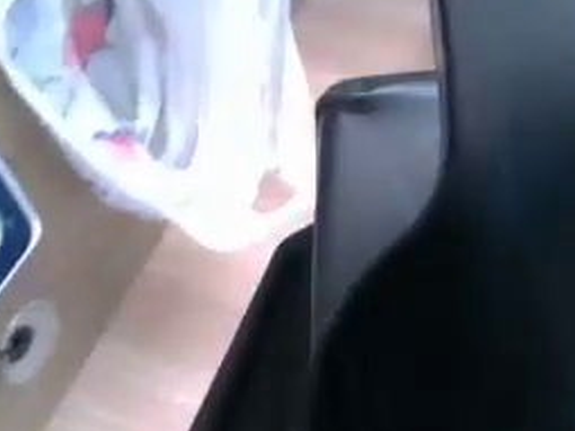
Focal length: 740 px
- How far into the scene is the white shopping bag at 145,53, counting from the camera, in cm?
- Around 51.4 cm.
- what is distance between the white shopping bag at 145,53 and the spot at pixel 131,147
Give it in cm.
- Around 7.6 cm.
- Which one is farther, camera-wise: the spot at pixel 50,425 or the spot at pixel 361,32?
- The spot at pixel 361,32.
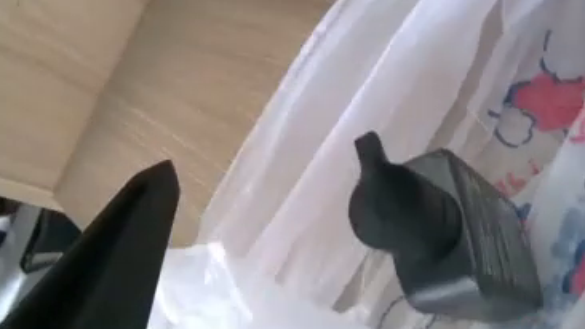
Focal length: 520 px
- How far into the scene is the bottle at 443,237, counting from the camera, in cm?
- Around 19.3 cm.
- what is distance between the bottle at 443,237 and the spot at pixel 274,141
Give it in cm.
- Around 13.6 cm.
- Which one is farther, camera-wise: the spot at pixel 526,326 or the spot at pixel 283,37?
- The spot at pixel 283,37.
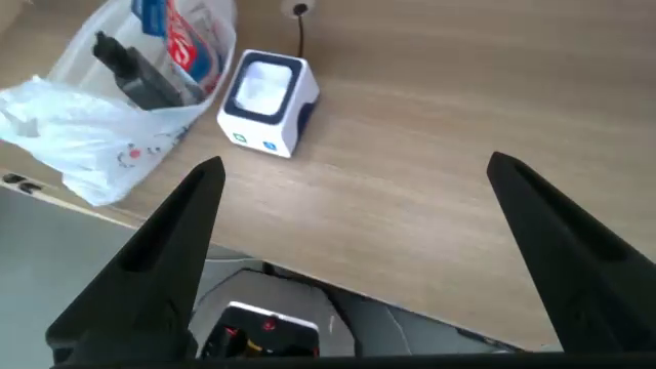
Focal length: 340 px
- How far into the scene is the spot at pixel 118,175, counting from the camera, in cm?
- Around 44.4 cm.
- what is distance between the counter at 431,195 and the bag at 88,122
Give it in cm.
- Around 41.4 cm.
